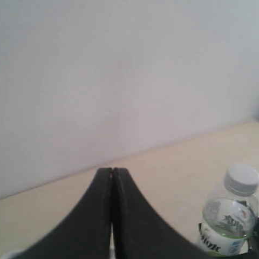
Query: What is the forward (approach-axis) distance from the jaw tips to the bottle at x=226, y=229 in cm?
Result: 18.6 cm
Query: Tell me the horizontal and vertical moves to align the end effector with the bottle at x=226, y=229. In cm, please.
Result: 15.3 cm right; 19.7 cm down
